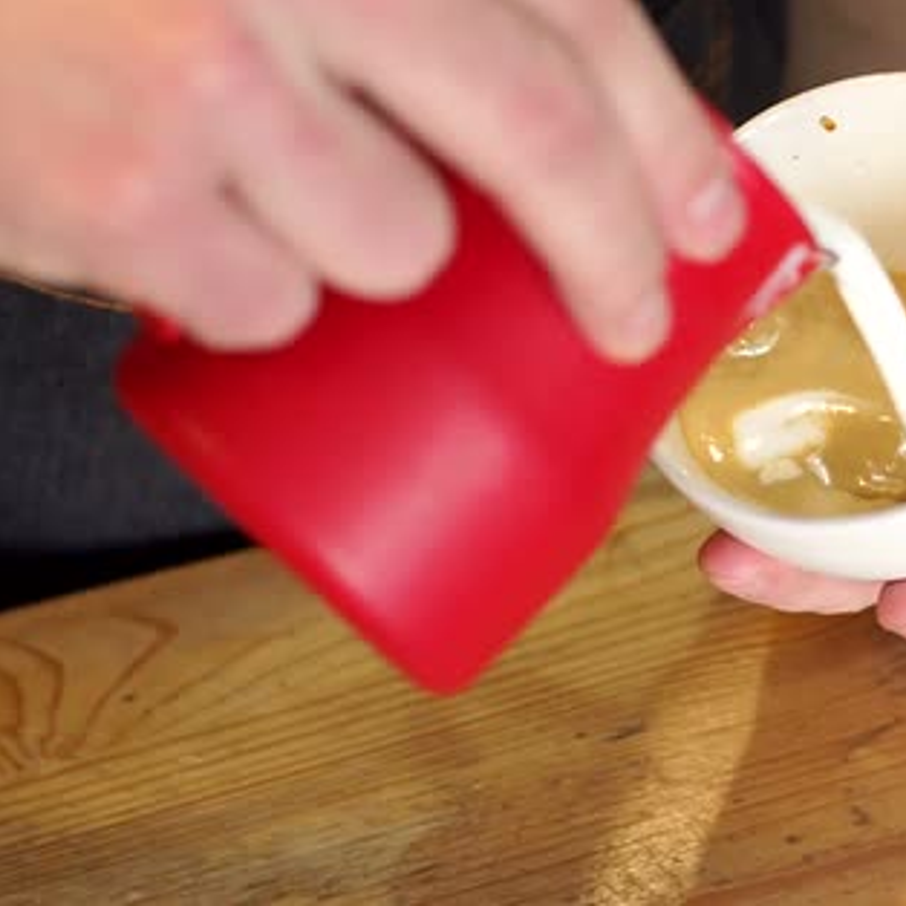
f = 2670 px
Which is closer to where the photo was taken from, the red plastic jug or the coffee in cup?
red plastic jug
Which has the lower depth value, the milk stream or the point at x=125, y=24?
point at x=125, y=24
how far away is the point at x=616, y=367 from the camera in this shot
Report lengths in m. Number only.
0.474
